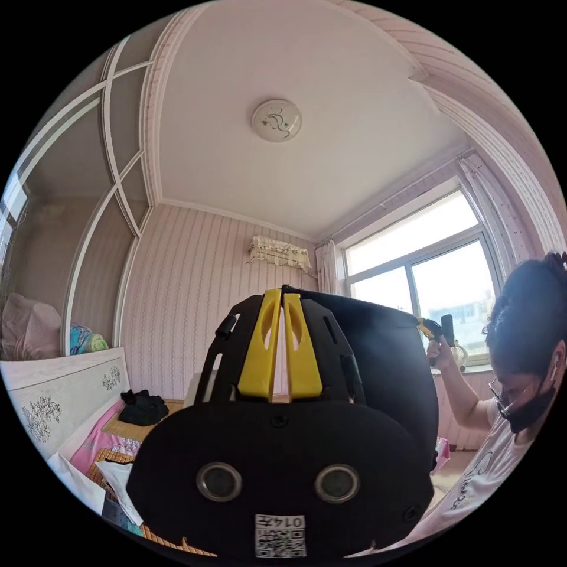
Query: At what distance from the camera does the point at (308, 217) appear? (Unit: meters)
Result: 2.45 metres
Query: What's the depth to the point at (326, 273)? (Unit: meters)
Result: 2.70 metres
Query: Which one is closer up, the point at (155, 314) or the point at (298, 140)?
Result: the point at (298, 140)
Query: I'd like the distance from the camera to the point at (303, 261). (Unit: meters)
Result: 2.61 metres
